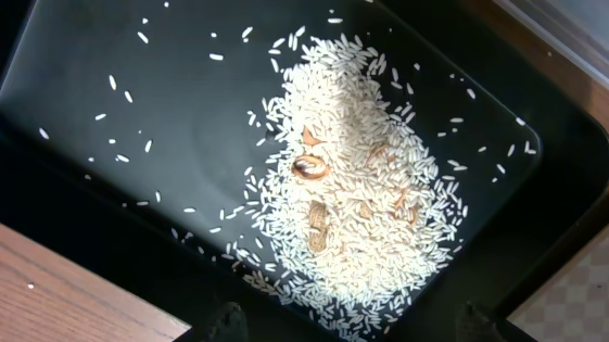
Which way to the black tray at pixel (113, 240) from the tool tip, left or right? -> left
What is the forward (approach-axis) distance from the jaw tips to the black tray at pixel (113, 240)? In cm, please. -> 8.1
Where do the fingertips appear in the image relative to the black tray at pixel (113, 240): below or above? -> below
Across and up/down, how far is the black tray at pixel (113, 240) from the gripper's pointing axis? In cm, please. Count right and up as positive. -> -12.1, -2.8
